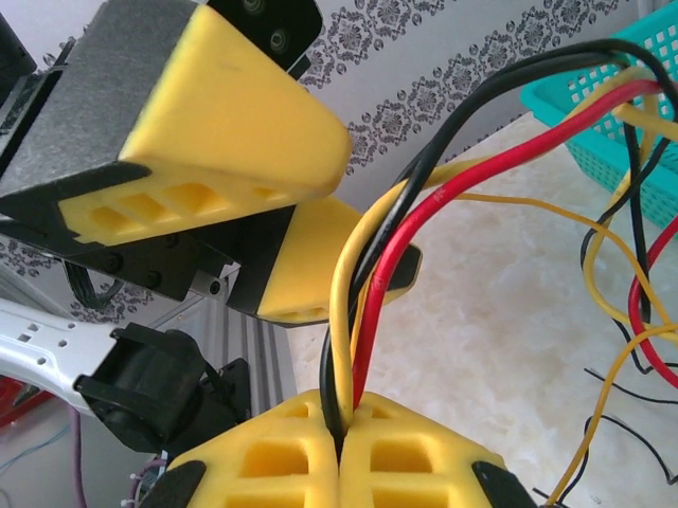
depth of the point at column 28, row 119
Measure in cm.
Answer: About 9.7 centimeters from the camera.
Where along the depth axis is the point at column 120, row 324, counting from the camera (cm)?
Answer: That's 67.3 centimeters.
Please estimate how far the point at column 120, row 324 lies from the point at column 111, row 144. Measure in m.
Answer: My estimate is 0.693 meters.
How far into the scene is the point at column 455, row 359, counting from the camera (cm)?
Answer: Estimated at 35.4 centimeters.
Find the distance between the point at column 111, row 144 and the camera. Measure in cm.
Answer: Estimated at 7.0 centimeters.
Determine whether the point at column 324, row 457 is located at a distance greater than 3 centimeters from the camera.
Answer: yes
